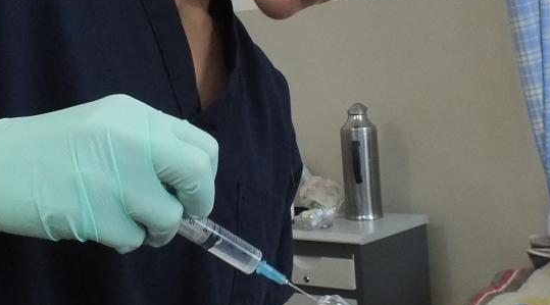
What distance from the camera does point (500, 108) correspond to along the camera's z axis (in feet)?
8.81

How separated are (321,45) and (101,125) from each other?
2.39 meters

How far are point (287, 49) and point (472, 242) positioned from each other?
2.86 feet

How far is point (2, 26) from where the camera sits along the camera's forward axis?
758 mm

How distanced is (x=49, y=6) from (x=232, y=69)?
0.24 m

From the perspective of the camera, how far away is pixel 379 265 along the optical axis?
261 centimetres

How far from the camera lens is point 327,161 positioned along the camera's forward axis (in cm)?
306

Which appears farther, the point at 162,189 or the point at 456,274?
the point at 456,274

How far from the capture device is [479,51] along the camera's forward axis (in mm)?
2701

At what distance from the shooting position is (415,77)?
2822 mm

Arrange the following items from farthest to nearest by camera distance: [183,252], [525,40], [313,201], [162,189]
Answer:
[313,201] > [525,40] > [183,252] > [162,189]

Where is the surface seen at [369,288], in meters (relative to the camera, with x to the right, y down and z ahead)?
(0.26, 0.37, 2.58)

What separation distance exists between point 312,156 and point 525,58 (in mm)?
920

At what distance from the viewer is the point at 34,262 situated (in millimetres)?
798

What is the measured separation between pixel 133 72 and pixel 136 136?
18 cm

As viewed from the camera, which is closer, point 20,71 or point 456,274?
point 20,71

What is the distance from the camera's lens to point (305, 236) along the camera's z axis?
2.62m

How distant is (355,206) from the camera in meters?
2.78

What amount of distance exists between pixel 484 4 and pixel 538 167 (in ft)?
1.60

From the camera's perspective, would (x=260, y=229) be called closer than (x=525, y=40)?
Yes

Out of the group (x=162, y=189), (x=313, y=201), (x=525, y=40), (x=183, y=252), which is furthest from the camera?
(x=313, y=201)

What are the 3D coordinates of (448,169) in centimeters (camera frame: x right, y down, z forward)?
(52, 5, 280)

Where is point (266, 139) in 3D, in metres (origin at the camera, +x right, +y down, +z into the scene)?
(-0.01, -0.01, 1.03)
